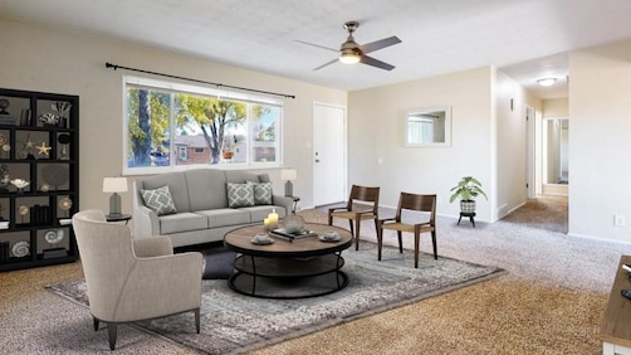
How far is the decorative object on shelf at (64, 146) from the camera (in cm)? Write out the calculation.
Opposite edges: (63, 132), (63, 160)
Actual size ≈ 31.7 cm
Size in the image = 160 - 132 = 28 px
Focal length ≈ 390 px
Depth = focal length * actual size / size in the image = 390 * 31.7 / 28 = 441.5 cm
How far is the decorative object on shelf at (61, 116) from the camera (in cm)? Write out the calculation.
Opposite edges: (62, 101), (63, 127)
Actual size ≈ 30.7 cm
Size in the image = sqrt((63 - 62)^2 + (127 - 101)^2) = 26 px
Depth = focal length * actual size / size in the image = 390 * 30.7 / 26 = 460.5 cm
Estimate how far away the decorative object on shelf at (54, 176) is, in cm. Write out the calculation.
Opposite edges: (41, 176), (69, 176)
Actual size ≈ 31.4 cm
Size in the image = 69 - 41 = 28 px
Depth = focal length * actual size / size in the image = 390 * 31.4 / 28 = 437.4 cm
